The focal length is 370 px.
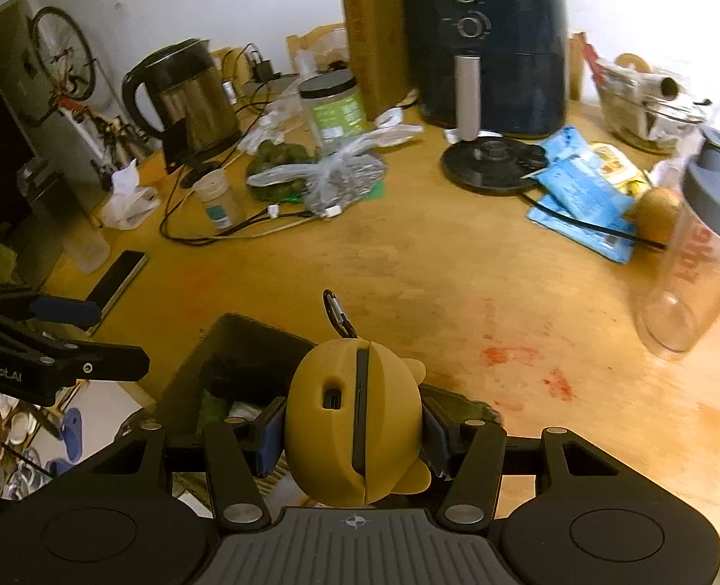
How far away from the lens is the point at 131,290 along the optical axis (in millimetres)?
486

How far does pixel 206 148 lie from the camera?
2.285 feet

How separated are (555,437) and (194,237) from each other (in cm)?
53.9

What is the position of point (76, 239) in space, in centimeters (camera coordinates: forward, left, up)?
(52.3, 50.0, 10.2)

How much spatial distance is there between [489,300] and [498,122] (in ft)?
1.117

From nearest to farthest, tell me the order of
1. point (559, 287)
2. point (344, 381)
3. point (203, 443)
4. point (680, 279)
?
point (203, 443) < point (344, 381) < point (680, 279) < point (559, 287)

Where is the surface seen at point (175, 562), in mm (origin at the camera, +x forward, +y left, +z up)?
(38, 26, -37)

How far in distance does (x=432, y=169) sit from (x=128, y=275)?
0.470 meters

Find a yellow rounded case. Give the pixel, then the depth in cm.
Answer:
[328, 417], 10.2 cm

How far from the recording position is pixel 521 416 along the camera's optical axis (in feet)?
0.848

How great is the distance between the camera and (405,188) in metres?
0.480

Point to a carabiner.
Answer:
(336, 314)

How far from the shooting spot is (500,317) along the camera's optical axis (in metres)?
0.321

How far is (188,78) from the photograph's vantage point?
0.613 m

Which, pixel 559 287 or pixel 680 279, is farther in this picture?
pixel 559 287

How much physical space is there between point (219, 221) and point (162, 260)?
11.1cm

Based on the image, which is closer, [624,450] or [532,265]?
[624,450]

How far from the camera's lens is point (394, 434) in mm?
104

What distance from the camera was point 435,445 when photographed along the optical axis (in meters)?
0.099
